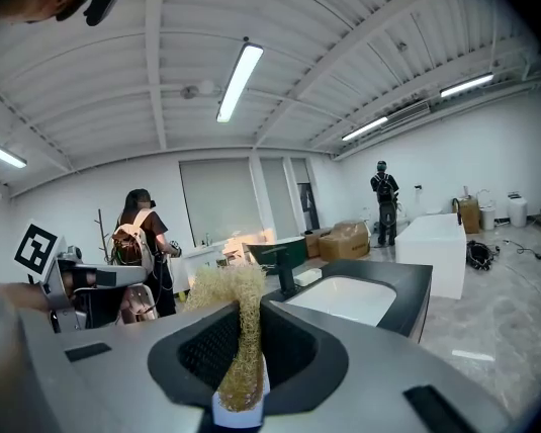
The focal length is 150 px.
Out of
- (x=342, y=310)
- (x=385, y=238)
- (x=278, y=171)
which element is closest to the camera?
(x=342, y=310)

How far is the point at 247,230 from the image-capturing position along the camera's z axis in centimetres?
318.8

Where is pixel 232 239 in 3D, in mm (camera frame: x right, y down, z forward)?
(-752, 446, 2906)

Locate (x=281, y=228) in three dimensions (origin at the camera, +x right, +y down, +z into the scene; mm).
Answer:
(263, 271, 3584)

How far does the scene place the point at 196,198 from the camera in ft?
8.951

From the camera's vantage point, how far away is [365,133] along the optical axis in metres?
3.615

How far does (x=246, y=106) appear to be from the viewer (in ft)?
7.205

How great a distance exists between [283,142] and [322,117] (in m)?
1.073

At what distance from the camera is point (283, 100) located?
2235mm

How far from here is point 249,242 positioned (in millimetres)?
3163

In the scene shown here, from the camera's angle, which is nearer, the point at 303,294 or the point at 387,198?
the point at 303,294

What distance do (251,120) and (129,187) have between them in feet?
8.281

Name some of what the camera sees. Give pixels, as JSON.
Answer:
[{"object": "scrubber", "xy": [241, 341]}]

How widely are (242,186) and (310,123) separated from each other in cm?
208.1

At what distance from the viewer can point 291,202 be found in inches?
152.30

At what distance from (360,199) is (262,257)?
352.8 cm

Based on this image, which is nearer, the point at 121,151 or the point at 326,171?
the point at 121,151

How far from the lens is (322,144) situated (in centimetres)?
382.5
